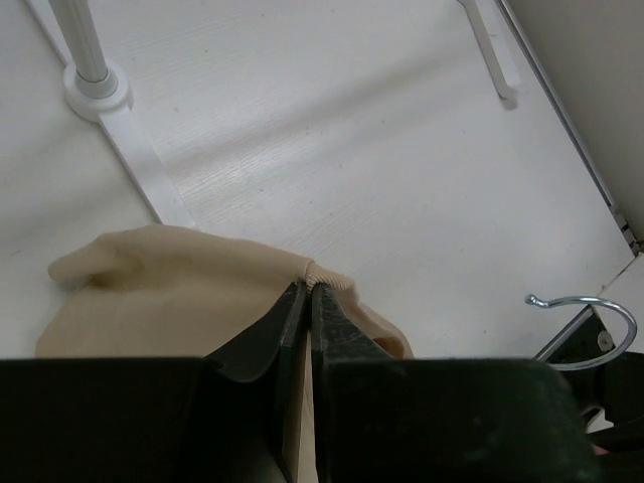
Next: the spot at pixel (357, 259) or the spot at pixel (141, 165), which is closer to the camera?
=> the spot at pixel (141, 165)
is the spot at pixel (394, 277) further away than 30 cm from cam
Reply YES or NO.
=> YES
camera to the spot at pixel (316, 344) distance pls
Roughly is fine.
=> 9 cm
